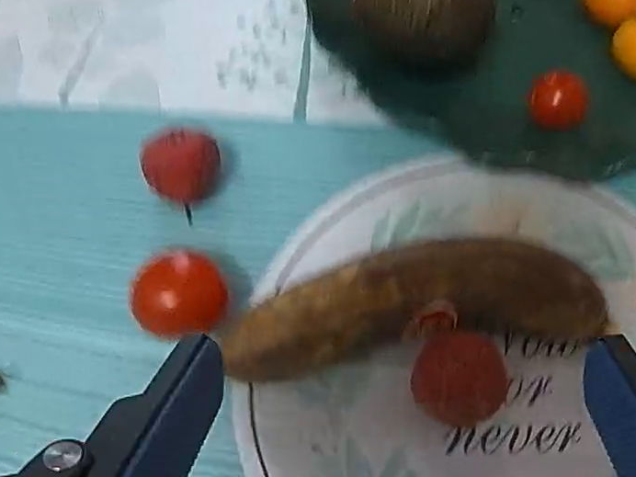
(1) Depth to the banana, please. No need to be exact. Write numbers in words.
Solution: Nineteen centimetres.
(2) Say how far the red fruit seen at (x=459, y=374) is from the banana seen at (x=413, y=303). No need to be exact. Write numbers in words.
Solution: Three centimetres.
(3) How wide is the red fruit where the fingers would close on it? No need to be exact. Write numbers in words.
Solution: Three centimetres.
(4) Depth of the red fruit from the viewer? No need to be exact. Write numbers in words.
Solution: Eighteen centimetres.
